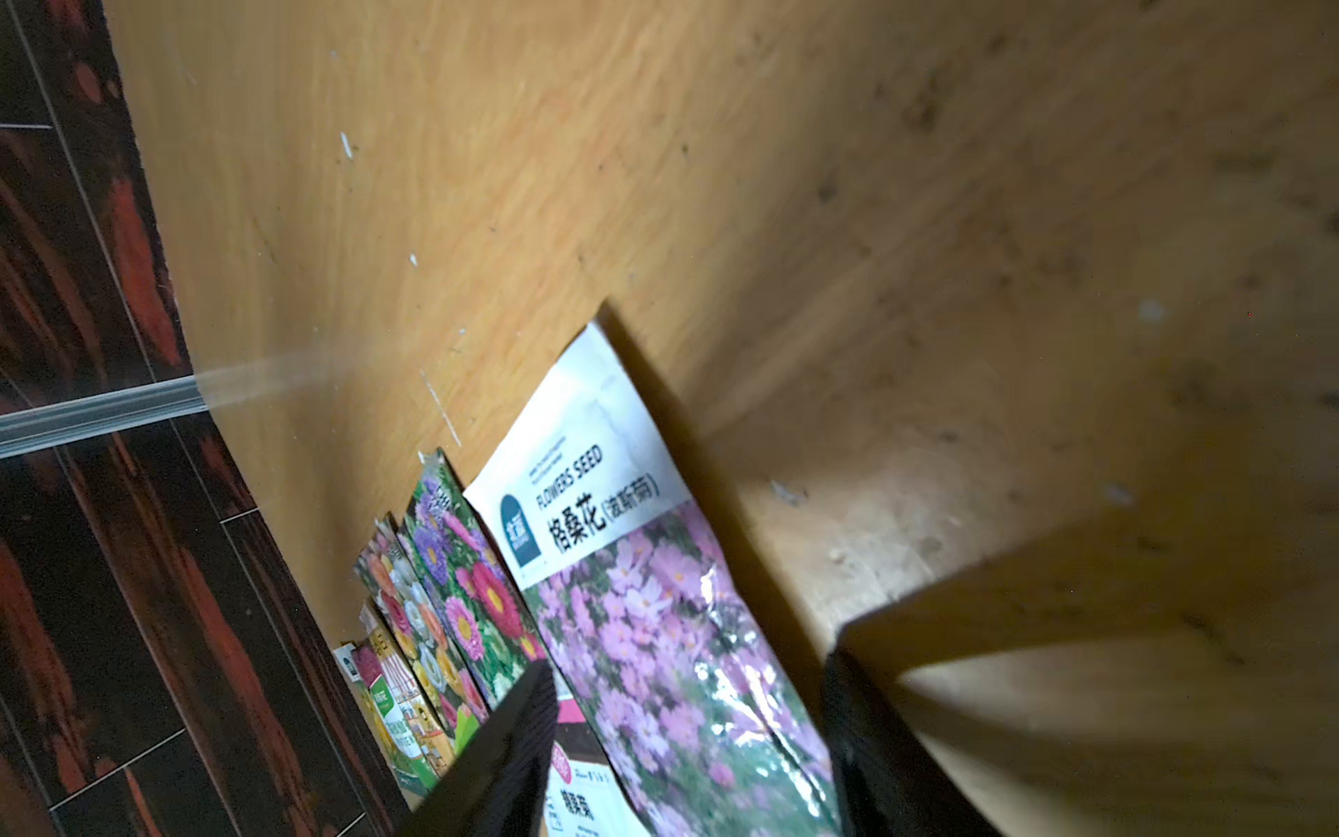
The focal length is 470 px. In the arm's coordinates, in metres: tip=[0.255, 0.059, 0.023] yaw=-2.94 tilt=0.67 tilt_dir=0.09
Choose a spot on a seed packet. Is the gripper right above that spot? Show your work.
Seed packet: at (662, 655)
Going straight down, the gripper lands at: (722, 632)
Error right in the image: about -0.018 m
Error up in the image: about -0.019 m
Image right, in the arm's axes = (cos(yaw), sin(yaw)) = (cos(-2.94), sin(-2.94)) = (-0.980, -0.200)
Image up, in the arm's axes = (-sin(yaw), cos(yaw)) = (0.200, -0.980)
Move = error right * image right + error up * image up = -0.018 * (-0.980, -0.200) + (-0.019) * (0.200, -0.980) = (0.014, 0.022) m
Target = tip + move = (0.255, 0.059) + (0.014, 0.022) = (0.269, 0.081) m
Length of the move = sqrt(0.014^2 + 0.022^2) = 0.026 m
Lined up (within 0.02 m)? 0.026 >= 0.02, so no
